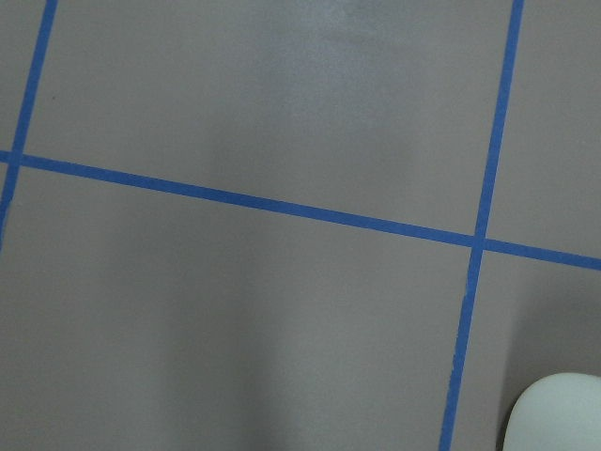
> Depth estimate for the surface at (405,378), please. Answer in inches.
Approximately 14.5 in.
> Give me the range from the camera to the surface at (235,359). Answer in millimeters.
Approximately 366 mm.
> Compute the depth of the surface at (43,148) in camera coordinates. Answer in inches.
The depth is 14.5 in.
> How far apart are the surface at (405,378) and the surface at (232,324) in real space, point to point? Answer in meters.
I get 0.154 m.
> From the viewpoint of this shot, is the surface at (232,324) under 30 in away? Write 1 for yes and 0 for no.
1
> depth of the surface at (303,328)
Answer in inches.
The camera is 14.5 in from the surface at (303,328).
